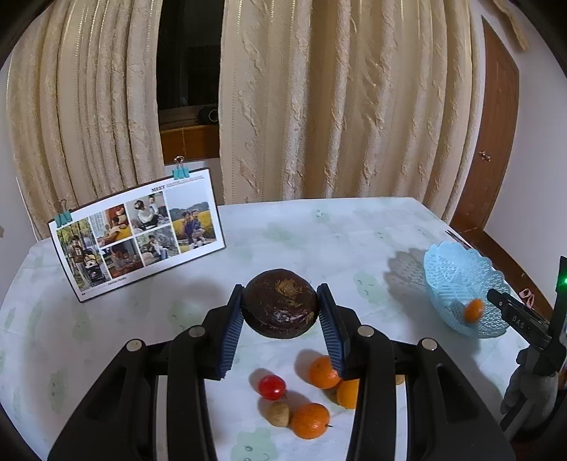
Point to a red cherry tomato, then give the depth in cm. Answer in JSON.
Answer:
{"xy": [272, 387], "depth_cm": 17.8}

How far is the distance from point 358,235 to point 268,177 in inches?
14.12

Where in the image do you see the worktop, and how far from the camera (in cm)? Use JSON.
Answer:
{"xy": [319, 227], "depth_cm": 45.2}

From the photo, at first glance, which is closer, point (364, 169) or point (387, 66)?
point (387, 66)

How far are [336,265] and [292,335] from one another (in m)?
0.275

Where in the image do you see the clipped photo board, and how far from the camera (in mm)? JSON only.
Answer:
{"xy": [138, 241], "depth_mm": 289}

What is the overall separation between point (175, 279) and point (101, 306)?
14.3 cm

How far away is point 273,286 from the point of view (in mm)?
109

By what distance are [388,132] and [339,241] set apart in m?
0.621

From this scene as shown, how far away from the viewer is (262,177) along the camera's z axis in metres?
0.683

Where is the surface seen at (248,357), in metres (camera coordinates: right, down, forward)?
(-0.039, 0.145, 0.225)

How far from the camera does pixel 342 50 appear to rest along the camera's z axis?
426 millimetres

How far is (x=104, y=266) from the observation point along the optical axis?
0.849ft

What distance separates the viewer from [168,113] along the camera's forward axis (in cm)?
62.7

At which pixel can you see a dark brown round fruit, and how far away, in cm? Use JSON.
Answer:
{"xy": [280, 307], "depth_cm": 10.1}

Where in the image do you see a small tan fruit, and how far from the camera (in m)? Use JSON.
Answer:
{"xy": [278, 414], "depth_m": 0.154}

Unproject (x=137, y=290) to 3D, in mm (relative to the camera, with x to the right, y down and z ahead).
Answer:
(-229, 89, 285)

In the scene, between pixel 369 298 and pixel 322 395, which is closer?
pixel 322 395

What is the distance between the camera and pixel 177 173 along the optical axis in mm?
303

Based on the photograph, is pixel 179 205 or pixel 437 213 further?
pixel 437 213

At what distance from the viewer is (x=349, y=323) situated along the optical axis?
0.276 ft

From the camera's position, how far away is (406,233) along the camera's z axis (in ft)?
1.504
